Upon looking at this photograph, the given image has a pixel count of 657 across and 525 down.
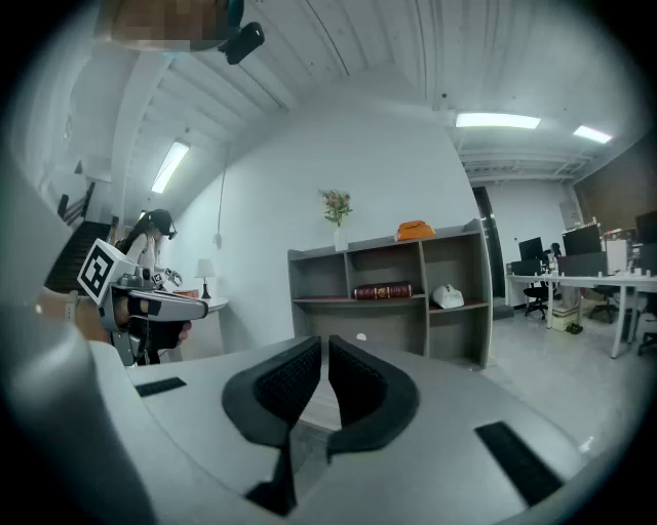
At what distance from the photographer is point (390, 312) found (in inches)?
27.51

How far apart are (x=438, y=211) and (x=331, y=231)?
0.570 meters

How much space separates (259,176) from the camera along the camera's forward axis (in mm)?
1198

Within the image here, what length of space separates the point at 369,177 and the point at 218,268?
154.6cm

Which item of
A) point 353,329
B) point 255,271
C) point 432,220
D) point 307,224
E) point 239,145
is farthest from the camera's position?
point 239,145

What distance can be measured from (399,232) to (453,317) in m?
0.473

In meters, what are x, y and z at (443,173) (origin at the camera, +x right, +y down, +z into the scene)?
(0.596, -0.439, 0.625)

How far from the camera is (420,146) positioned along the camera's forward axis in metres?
0.675

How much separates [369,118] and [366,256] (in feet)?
3.082

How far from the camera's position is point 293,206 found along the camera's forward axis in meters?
1.002

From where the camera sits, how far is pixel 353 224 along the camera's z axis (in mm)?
815

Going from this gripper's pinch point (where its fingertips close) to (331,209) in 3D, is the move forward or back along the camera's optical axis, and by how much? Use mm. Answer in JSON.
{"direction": "forward", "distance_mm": 588}

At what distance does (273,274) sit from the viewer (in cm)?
103.1

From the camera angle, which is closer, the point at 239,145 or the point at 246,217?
the point at 246,217

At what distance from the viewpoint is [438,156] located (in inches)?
24.95

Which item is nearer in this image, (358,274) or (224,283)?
(358,274)

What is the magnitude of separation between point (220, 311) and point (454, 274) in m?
1.849

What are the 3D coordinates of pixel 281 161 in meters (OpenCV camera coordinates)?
(-0.366, -0.786, 1.098)

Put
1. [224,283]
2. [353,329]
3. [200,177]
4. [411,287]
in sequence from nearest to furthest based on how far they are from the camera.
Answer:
[411,287] < [353,329] < [224,283] < [200,177]

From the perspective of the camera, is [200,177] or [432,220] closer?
[432,220]

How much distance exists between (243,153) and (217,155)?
79.9 centimetres

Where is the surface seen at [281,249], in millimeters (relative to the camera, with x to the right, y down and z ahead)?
(-307, -65, 1015)

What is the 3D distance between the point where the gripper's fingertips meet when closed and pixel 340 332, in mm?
775

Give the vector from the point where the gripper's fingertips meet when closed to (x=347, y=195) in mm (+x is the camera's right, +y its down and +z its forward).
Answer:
(97, -343, 561)

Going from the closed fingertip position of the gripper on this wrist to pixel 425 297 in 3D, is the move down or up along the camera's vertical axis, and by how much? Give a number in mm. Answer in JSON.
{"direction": "down", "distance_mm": 96}

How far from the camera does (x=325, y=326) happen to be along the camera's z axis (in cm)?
83.3

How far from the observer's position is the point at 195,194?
1.917 metres
